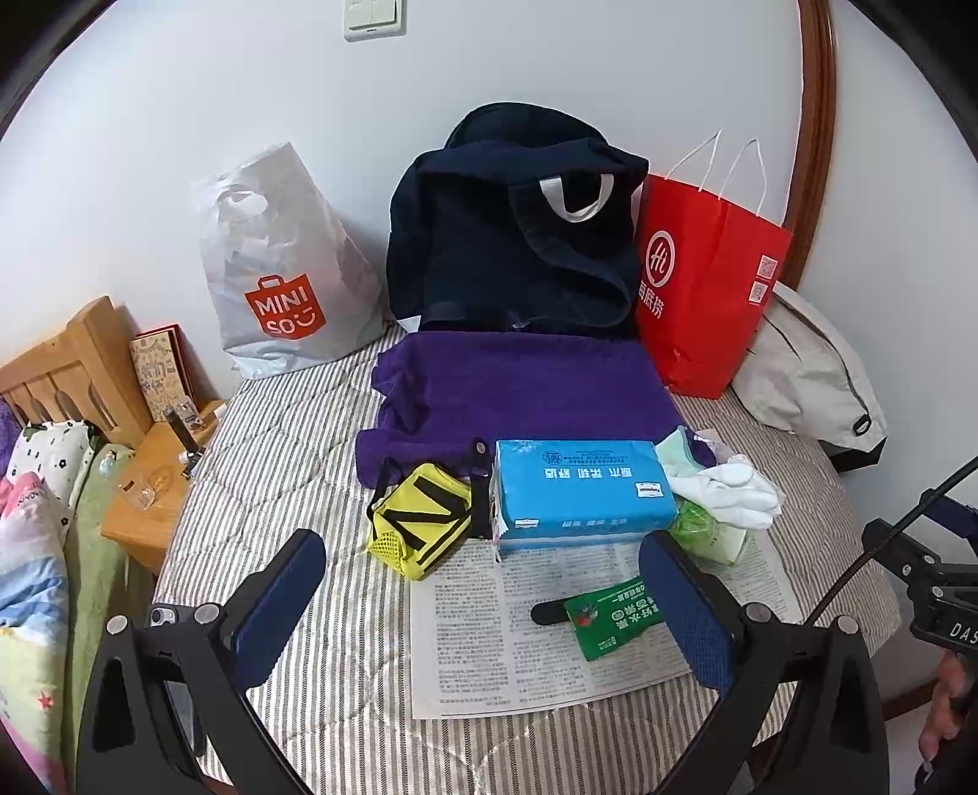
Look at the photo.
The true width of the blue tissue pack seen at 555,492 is 0.093 m.
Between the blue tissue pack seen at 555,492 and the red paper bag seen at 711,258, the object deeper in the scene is the red paper bag.
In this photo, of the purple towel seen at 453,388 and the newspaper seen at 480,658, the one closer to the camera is the newspaper.
